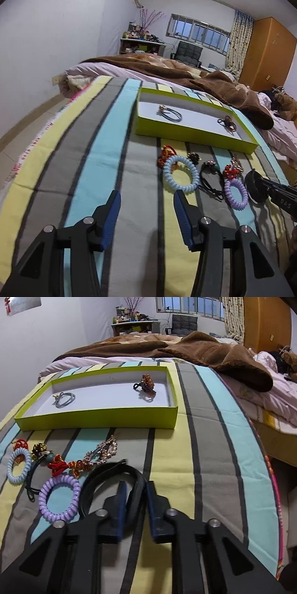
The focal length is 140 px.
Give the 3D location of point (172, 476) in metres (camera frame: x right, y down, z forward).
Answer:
(0.024, 0.030, 0.136)

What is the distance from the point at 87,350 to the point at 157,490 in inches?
31.95

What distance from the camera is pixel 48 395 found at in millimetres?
258

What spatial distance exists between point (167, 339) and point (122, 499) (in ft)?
3.851

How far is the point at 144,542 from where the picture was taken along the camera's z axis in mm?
95

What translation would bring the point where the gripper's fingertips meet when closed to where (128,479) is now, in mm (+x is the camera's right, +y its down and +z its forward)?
(-8, -8, 6)

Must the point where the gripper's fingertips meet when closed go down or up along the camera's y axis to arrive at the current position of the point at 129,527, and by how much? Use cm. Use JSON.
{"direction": "down", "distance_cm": 2.7}

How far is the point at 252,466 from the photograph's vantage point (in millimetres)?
134

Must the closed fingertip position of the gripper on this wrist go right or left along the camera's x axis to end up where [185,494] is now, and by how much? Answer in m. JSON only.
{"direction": "right", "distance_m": 0.046}

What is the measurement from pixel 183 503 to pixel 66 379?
1.103 ft

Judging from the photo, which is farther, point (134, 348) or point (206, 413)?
point (134, 348)

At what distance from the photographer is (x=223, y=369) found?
15.54 inches

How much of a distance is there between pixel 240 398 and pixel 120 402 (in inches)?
19.15

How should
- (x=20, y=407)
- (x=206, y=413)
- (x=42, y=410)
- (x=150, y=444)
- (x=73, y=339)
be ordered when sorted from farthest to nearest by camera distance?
(x=73, y=339)
(x=20, y=407)
(x=42, y=410)
(x=206, y=413)
(x=150, y=444)

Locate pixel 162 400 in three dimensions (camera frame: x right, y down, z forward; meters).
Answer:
(0.023, -0.072, 0.220)

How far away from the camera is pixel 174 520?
7.0 cm

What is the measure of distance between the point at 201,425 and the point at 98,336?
7.412ft

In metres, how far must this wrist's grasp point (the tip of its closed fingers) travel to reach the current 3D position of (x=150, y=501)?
0.040

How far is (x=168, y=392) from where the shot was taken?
22.9cm

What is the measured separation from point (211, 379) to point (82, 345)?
6.135ft

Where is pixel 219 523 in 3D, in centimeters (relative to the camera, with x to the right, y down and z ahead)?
(4.2, 4.4, 6.4)

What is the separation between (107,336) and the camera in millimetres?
1728

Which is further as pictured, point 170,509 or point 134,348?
point 134,348

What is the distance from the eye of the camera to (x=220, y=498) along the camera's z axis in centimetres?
11.6

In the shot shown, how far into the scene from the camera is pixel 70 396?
23.1 centimetres

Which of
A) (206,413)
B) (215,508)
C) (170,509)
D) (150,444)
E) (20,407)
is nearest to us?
(170,509)

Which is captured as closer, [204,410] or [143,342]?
[204,410]
